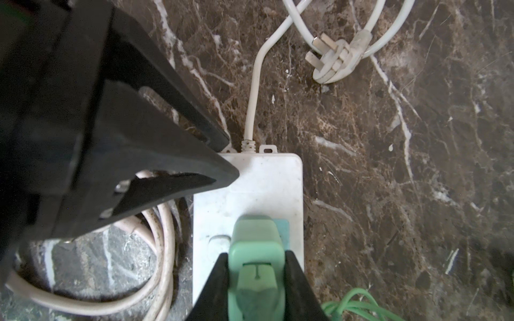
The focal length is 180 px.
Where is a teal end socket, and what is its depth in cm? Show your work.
Location: (256, 252)
Edges: (228, 268), (283, 268)
Size in pixels = 283 - 228 = 55 px
Physical size ≈ 2.4 cm
Depth = focal length * physical size / size in pixels = 180 * 2.4 / 55 = 7.9 cm
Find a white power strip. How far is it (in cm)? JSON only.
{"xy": [266, 191], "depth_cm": 12.6}
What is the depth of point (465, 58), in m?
0.185
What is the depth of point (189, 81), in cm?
15.5
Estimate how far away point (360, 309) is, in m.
0.160
